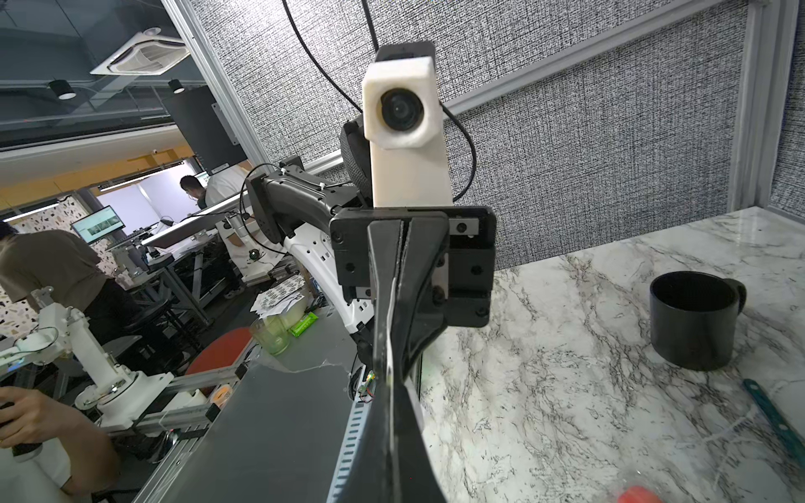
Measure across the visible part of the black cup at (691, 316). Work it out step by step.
Real span ≈ 12.8 cm
Edge pixels: (680, 366), (702, 272)
Span in the image = √((702 − 680)² + (366 − 272)²) = 97 px
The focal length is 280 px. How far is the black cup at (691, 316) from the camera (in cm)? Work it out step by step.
Distance = focal length × real span / span in the image = 280 × 12.8 / 97 = 36.9 cm
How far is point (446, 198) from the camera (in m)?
0.158
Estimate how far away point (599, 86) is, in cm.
59.5
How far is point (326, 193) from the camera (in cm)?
38.5
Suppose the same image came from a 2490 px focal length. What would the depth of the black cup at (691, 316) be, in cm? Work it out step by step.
Distance = focal length × real span / span in the image = 2490 × 12.8 / 97 = 328.6 cm
